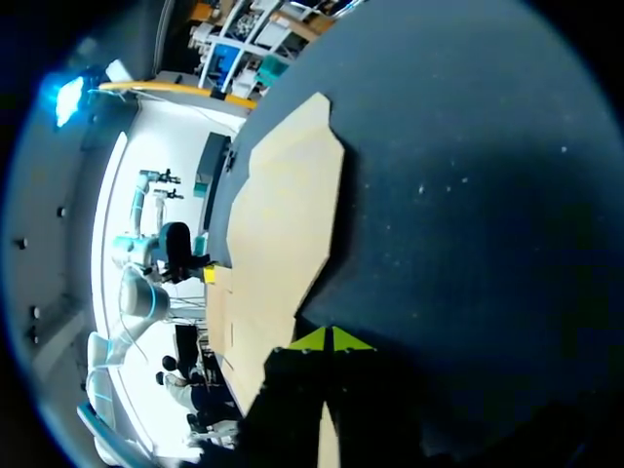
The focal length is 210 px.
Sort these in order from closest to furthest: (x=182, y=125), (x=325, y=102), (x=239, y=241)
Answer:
(x=325, y=102) < (x=239, y=241) < (x=182, y=125)

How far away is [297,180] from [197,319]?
1.93m

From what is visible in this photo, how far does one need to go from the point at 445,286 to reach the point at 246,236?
0.721 ft

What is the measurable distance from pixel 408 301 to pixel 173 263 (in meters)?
0.37

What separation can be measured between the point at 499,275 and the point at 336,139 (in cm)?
11.9

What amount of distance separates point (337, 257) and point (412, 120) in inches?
3.18

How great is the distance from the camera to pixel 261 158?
23.7cm

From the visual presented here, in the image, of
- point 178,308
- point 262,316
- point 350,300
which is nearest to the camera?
point 350,300

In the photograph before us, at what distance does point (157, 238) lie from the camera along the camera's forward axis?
1.053 ft

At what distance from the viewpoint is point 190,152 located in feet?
7.82

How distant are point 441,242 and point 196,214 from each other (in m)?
3.23

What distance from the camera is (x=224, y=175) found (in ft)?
1.92

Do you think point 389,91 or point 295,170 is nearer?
point 389,91

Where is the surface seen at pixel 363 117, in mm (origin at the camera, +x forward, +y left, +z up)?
(103, -22, 81)

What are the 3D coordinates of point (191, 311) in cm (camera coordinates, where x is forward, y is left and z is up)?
(153.2, 124.9, -56.3)

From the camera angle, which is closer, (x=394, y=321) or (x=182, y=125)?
(x=394, y=321)

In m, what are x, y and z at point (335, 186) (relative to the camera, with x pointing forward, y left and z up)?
(0.104, -0.005, 0.034)

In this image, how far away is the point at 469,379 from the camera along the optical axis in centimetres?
4.6

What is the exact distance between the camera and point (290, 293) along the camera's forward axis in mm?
134

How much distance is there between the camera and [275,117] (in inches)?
9.78

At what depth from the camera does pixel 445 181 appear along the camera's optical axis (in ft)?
0.21

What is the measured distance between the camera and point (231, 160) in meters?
0.48
